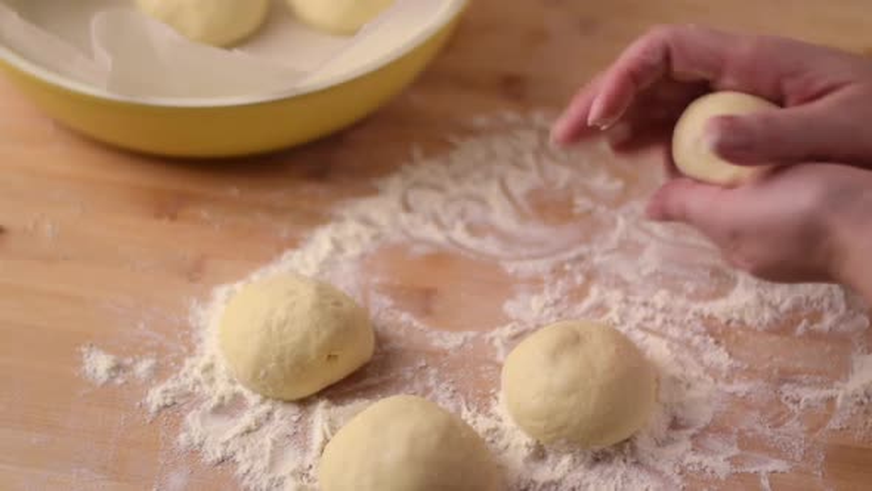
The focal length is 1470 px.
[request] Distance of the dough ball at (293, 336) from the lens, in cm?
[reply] 64.1 centimetres
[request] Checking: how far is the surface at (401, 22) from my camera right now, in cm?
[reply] 74.7 centimetres
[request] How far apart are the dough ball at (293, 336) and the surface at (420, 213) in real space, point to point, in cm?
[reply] 11.8 centimetres
